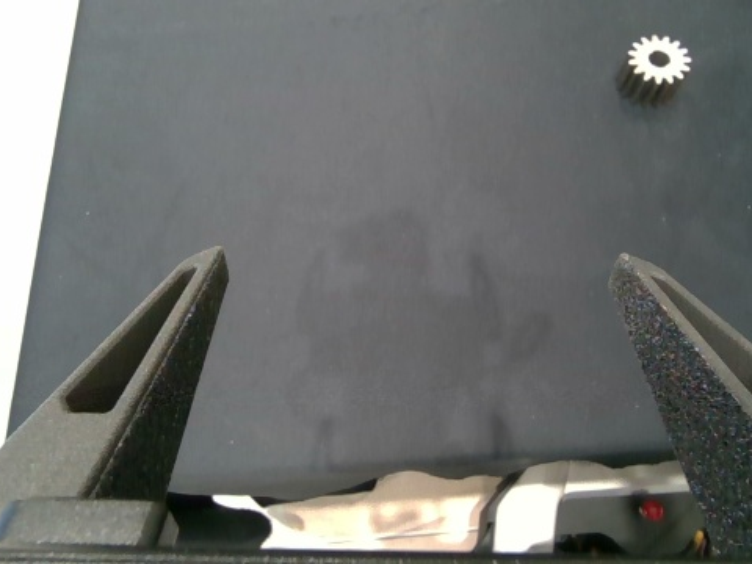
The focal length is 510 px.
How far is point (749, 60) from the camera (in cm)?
38.1
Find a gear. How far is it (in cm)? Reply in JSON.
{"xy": [657, 63], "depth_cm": 36.6}
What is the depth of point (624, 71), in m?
0.369
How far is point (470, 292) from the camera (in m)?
0.339
